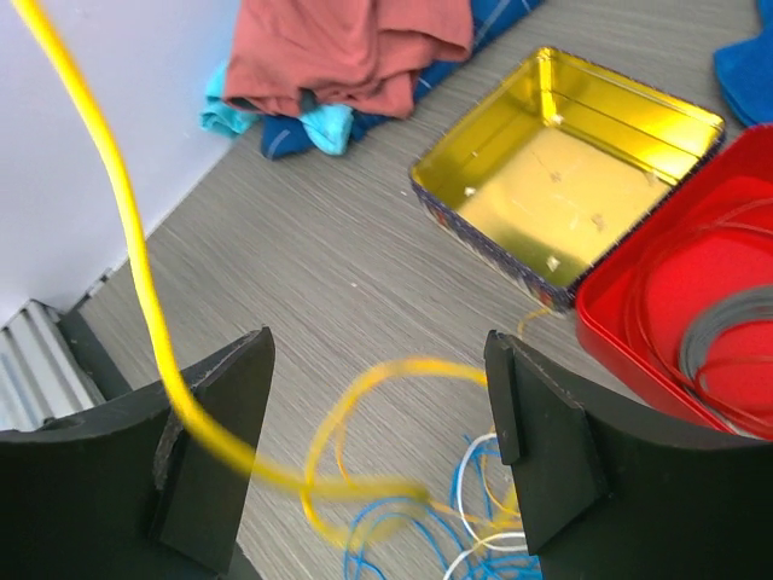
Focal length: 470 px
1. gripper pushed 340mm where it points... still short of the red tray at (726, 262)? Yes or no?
No.
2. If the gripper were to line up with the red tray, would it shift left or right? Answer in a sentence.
It's right for the red tray.
